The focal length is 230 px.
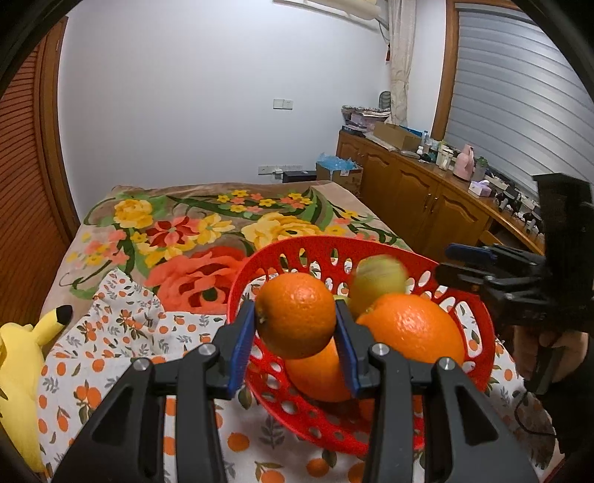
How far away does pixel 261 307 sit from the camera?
105mm

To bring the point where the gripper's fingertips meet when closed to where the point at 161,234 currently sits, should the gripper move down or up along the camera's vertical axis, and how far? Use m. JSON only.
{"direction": "up", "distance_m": 0.084}

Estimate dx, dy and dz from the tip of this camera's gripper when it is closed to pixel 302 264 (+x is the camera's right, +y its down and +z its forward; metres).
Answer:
(0.009, -0.015, 0.126)

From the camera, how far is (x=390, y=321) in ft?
0.381

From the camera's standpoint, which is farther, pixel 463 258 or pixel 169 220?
pixel 169 220

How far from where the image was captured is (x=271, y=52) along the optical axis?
131.7 cm

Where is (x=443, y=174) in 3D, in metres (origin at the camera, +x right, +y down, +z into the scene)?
(0.971, -0.472, 1.201)

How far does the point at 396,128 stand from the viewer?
1435 millimetres

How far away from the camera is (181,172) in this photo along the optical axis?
169.8 cm

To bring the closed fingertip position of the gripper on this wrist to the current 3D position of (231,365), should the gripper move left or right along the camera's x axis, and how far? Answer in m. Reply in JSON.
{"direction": "left", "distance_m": 0.021}

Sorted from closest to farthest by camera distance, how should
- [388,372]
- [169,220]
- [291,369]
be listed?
[388,372] < [291,369] < [169,220]

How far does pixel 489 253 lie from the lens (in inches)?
6.77

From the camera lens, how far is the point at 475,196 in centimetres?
96.3

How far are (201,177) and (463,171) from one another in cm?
204.4

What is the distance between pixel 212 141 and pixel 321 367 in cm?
190.2

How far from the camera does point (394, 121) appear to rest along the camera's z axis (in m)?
1.627

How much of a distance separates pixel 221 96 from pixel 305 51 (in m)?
0.809

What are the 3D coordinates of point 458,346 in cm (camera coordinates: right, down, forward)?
(10.2, 6.2, 10.5)

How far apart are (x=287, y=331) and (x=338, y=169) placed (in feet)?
5.740

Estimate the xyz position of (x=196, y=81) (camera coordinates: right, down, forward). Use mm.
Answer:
(-747, -1255, 1278)

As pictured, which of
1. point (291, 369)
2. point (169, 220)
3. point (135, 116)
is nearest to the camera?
point (291, 369)

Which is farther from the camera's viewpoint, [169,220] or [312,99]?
[312,99]

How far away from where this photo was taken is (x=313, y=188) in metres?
1.263

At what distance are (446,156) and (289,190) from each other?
1.133m

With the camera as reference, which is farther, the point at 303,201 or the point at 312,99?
the point at 312,99

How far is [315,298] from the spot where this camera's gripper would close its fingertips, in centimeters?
3.2

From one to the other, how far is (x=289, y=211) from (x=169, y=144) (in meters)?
1.272
